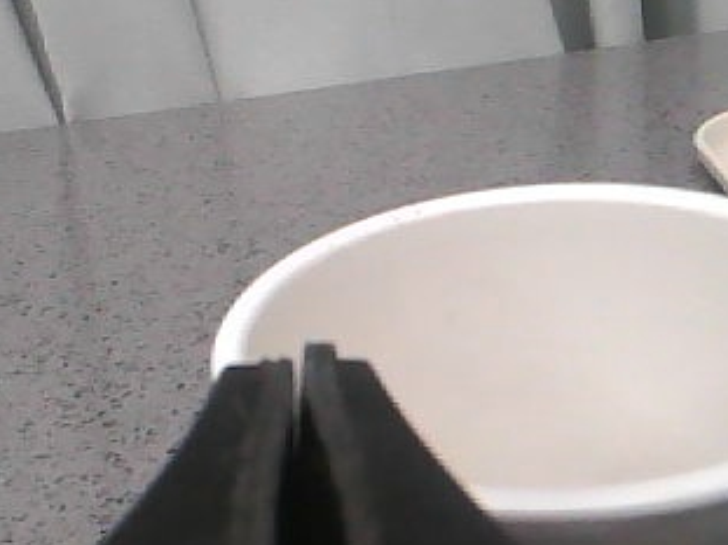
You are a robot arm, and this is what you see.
Is the spot at [258, 492] more distant from the camera than 0.2 m? Return a boolean.
Answer:
false
The point at pixel [598, 340] — depth? [metres] Round it.
Answer:
The distance between the lens and the point at pixel [598, 340] is 0.21 m.
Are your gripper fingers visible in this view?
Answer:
Yes, my dark gripper fingers are visible at the bottom of the view.
How far is the spot at [621, 302] to the spot at [87, 328]? [metres] Round it.
Answer:
The distance from the spot at [621, 302] to the spot at [87, 328] is 0.23 m.
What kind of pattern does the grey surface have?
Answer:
The grey surface is speckled with small dark flecks.
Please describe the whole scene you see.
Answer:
A large, pale round container with a white rim sits on a speckled grey surface, with my dark gripper fingers in front of it. Part of another light-coloured object shows at the right edge. Pale grey panels stand behind the surface.
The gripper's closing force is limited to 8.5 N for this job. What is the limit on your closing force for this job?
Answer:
My closing force is limited to 8.5 N.
How far back from the lens is the spot at [630, 522]? [metres] Round it.
Answer:
The camera sees the spot at [630, 522] at a depth of 0.13 m.
